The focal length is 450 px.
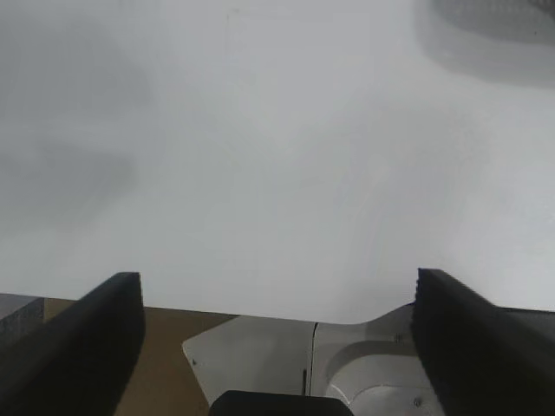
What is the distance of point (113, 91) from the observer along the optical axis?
308 millimetres

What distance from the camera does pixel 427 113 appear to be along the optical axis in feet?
1.026

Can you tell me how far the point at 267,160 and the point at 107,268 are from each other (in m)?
0.137

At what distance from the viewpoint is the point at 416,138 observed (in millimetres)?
314

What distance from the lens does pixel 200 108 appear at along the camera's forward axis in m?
0.310

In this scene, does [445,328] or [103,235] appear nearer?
[445,328]

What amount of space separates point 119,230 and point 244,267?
92mm

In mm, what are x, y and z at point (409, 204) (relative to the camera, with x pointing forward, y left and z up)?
(318, -90, -6)

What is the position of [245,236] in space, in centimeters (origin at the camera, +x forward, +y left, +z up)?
(31.9, 2.6, -2.8)

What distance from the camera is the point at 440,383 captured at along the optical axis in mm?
110

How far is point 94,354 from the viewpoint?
0.091 m

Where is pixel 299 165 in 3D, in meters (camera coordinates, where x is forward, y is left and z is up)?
(0.315, -0.012, 0.022)

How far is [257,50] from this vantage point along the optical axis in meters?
0.307

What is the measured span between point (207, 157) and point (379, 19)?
0.151 m

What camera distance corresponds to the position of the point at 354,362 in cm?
47.2

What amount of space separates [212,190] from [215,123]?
0.047 m

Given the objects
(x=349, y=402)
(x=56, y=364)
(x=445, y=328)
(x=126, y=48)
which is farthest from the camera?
(x=349, y=402)

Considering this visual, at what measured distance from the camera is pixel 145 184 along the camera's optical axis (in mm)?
314

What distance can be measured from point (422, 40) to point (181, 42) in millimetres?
164

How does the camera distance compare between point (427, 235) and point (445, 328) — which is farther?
point (427, 235)

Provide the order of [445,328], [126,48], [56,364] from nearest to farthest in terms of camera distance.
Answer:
[56,364] < [445,328] < [126,48]

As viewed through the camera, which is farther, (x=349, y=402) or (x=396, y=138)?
(x=349, y=402)

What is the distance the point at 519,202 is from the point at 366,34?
0.523 ft
